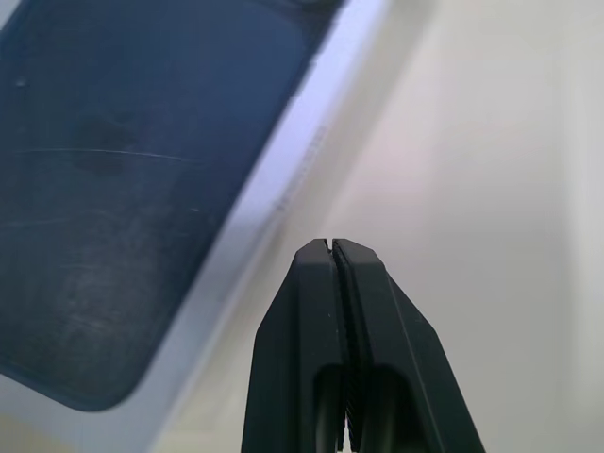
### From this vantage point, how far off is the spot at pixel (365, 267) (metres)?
roughly 0.08 m

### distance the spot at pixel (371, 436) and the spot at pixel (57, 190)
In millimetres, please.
roughly 95 mm

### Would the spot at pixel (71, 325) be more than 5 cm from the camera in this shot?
yep

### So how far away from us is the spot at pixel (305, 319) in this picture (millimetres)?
roughly 64 mm

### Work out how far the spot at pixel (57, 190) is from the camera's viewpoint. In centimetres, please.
roughly 10 cm

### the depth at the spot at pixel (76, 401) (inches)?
roughly 3 in

